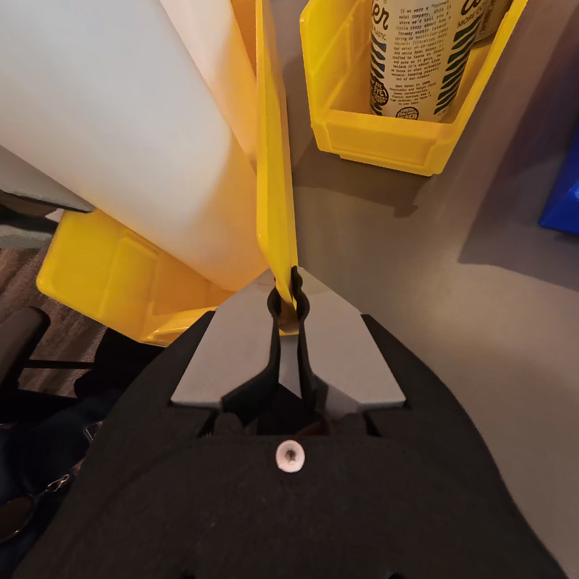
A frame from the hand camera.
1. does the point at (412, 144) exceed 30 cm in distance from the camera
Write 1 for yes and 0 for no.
0
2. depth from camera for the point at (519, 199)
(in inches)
About 7 in.
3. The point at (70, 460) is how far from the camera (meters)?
About 0.25 m.
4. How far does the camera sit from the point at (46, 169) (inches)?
About 3 in.
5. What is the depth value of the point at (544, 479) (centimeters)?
About 13 cm.
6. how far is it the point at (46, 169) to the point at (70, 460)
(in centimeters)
About 31 cm.
